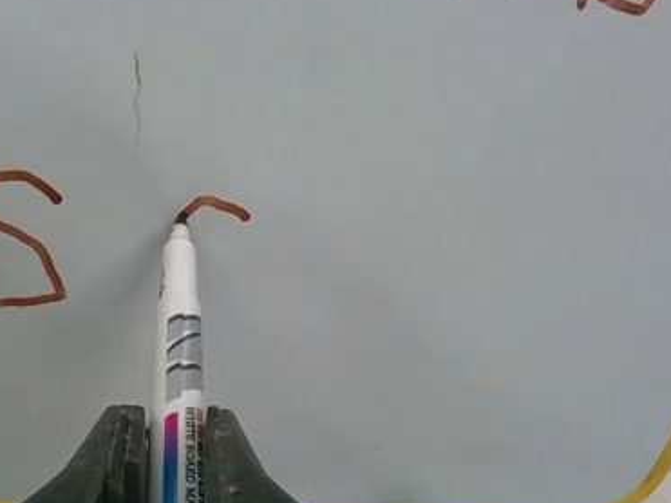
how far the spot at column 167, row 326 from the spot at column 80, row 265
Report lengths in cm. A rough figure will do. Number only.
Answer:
5
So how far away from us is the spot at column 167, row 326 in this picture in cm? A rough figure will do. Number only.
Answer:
16
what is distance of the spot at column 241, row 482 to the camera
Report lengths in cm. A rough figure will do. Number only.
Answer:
10
